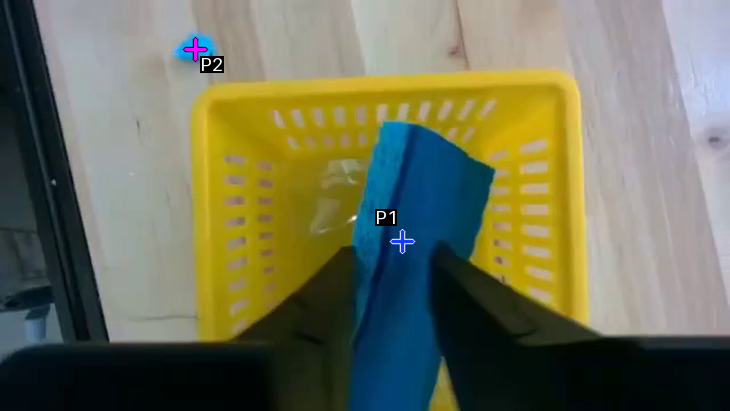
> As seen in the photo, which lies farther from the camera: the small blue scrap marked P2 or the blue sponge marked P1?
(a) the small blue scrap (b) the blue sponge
(a)
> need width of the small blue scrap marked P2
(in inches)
0.7 in.
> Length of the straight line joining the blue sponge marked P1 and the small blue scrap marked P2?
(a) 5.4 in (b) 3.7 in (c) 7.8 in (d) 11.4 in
(a)
